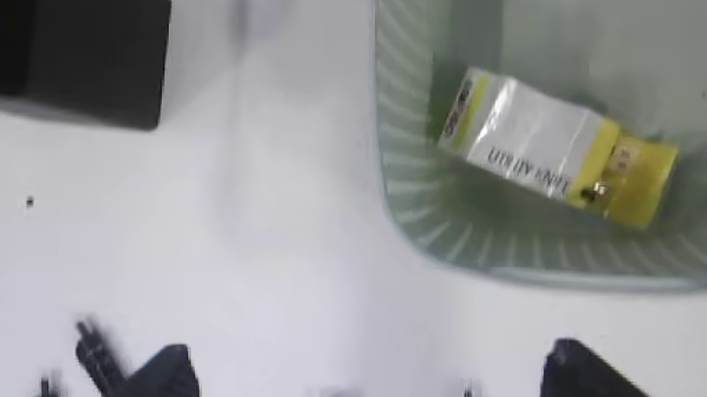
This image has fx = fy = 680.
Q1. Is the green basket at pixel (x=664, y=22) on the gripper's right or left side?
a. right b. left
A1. a.

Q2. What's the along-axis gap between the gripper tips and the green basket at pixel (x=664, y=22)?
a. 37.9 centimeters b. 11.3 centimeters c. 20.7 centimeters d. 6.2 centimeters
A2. c.

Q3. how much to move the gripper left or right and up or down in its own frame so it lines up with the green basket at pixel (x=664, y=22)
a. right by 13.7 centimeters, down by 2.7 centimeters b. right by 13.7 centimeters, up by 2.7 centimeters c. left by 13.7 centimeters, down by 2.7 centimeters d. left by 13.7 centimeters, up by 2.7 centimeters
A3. b.

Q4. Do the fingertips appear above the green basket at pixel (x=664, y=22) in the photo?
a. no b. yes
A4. a.

